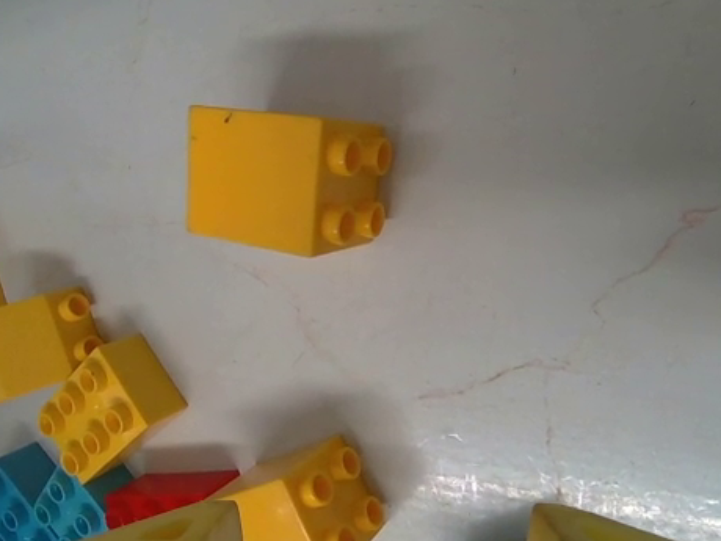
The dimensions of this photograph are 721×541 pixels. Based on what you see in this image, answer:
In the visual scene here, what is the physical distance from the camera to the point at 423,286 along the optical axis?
16.5 cm

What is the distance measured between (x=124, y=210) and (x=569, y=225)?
147 mm

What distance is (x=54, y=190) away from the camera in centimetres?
22.9

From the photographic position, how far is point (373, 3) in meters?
0.161

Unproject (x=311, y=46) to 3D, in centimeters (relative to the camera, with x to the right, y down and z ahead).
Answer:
(-1.3, -6.0, 17.1)

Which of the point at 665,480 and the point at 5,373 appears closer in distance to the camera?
the point at 665,480

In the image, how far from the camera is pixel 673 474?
0.465 ft

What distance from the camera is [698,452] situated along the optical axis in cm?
13.8

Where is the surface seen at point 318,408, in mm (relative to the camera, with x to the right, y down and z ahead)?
(-13, 43, 188)

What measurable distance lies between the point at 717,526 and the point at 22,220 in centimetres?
25.1

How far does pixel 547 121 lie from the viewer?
145 mm

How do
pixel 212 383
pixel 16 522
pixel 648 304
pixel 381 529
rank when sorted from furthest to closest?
pixel 16 522 > pixel 212 383 > pixel 381 529 > pixel 648 304

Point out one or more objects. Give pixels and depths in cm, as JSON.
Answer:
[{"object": "yellow lego", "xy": [309, 518], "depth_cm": 16.0}]

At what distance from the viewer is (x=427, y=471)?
0.174m

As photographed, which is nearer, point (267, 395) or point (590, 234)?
point (590, 234)

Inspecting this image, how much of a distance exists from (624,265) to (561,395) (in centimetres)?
3.6

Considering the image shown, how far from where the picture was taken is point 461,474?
169 millimetres

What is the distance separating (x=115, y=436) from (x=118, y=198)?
0.266 ft
